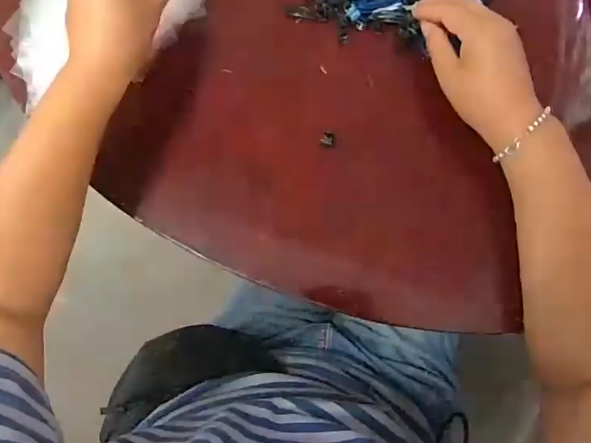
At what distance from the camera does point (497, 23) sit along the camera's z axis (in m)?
0.322

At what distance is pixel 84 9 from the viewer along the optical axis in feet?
1.043

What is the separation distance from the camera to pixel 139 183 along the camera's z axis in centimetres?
39.2

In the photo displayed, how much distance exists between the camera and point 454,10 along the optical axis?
339mm

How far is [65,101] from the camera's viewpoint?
307 millimetres

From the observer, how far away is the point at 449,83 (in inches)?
13.75

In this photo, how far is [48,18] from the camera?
1.379 feet

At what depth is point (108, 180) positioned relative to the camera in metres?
0.396
